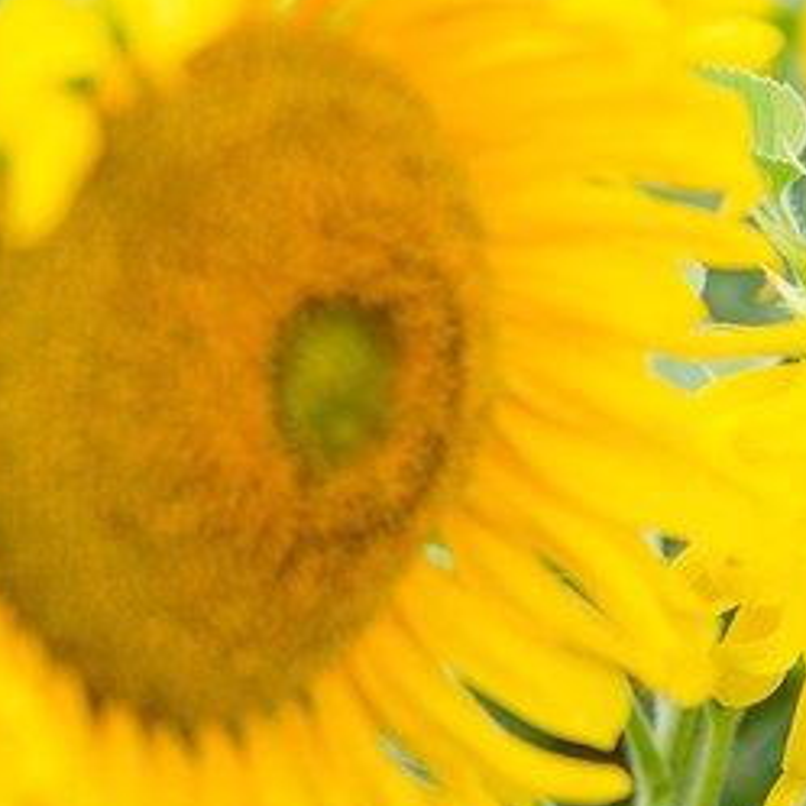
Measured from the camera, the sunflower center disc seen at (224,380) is 25.0in away.
